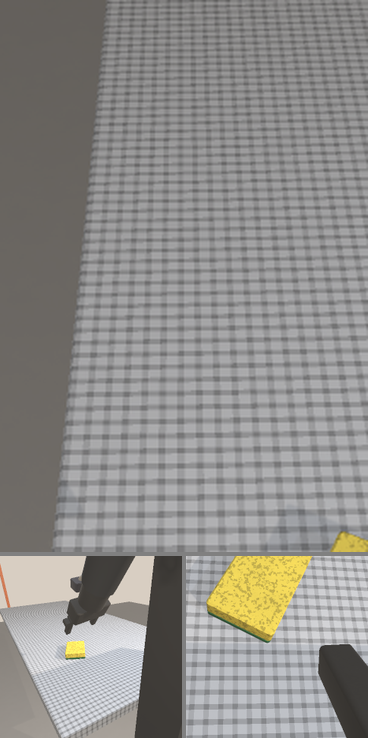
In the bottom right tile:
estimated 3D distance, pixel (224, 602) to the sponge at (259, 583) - 4.1 cm
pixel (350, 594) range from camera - 31.1 cm
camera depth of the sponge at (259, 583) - 26.2 cm
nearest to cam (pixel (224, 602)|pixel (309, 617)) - pixel (224, 602)
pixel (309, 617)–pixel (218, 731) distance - 15.0 cm
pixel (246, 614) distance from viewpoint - 24.9 cm
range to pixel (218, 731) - 23.8 cm
